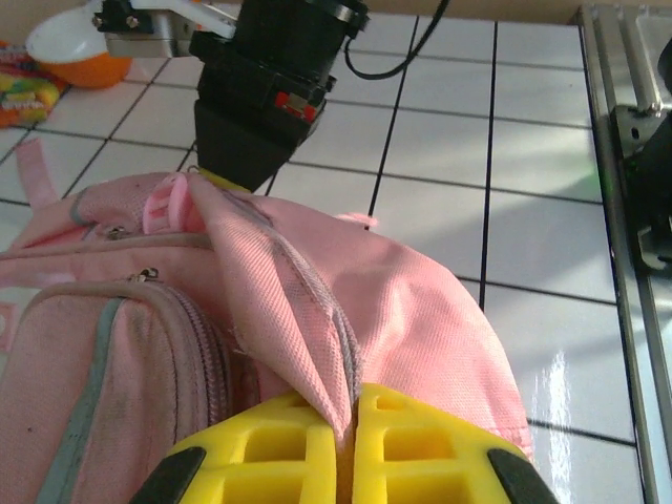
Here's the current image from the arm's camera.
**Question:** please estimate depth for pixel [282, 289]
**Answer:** 9.6 cm

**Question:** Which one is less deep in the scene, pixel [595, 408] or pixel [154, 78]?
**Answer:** pixel [595, 408]

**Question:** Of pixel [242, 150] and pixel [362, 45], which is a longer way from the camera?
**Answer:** pixel [362, 45]

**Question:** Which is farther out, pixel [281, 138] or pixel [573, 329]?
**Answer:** pixel [573, 329]

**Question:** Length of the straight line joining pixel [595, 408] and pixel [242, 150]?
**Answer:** 27.9 cm

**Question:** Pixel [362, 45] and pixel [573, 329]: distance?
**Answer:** 40.9 cm

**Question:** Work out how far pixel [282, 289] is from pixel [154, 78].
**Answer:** 51.5 cm

